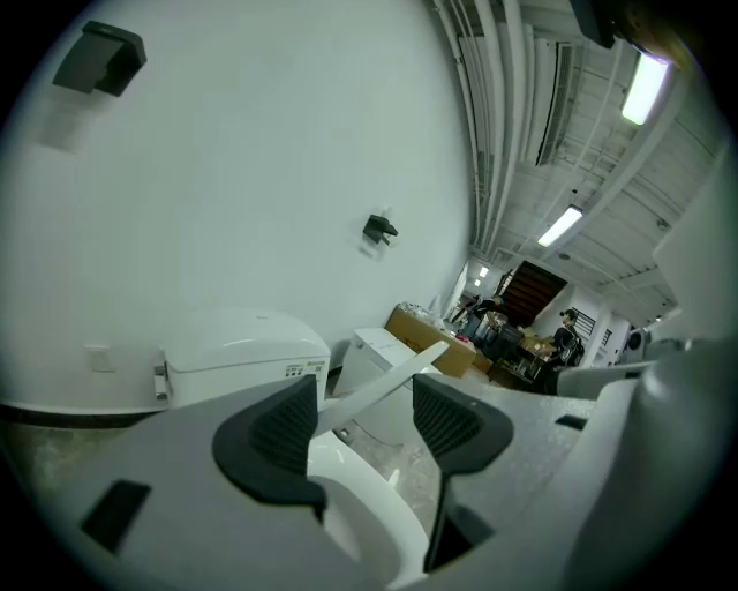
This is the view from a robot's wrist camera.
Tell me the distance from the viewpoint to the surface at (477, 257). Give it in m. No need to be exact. 4.40 m
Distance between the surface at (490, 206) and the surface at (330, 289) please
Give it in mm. 2679 mm
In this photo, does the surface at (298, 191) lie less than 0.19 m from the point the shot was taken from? no
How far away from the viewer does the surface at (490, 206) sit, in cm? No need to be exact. 209 cm
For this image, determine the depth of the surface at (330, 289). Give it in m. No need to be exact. 0.81 m
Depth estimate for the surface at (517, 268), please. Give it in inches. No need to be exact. 142 in
